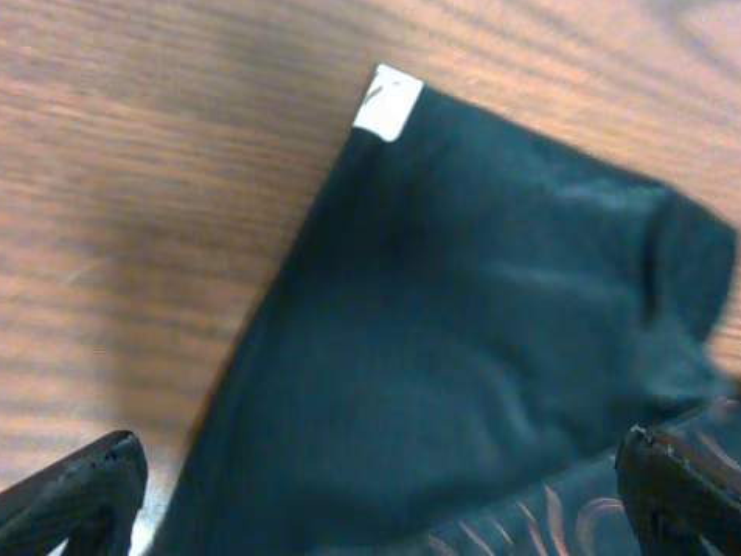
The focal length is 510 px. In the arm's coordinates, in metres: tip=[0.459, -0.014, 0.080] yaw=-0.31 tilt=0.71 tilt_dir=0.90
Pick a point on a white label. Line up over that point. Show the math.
White label: pixel (395, 89)
Going straight down, the gripper lands at: (307, 421)
Offset right in the picture ≈ 0.031 m
Offset up in the picture ≈ 0.133 m
Picture right, in the arm's axes = (cos(yaw), sin(yaw)) = (cos(-0.31), sin(-0.31)) = (0.952, -0.305)
Picture up, in the arm's axes = (-sin(yaw), cos(yaw)) = (0.305, 0.952)
Move = offset right * picture right + offset up * picture up = 0.031 * (0.952, -0.305) + 0.133 * (0.305, 0.952) = (0.070, 0.117) m
Goal = tip + move = (0.459, -0.014) + (0.070, 0.117) = (0.529, 0.103) m
Distance to move = sqrt(0.070^2 + 0.117^2) = 0.136 m
Lined up already (within 0.02 m)? 0.136 >= 0.02, so no
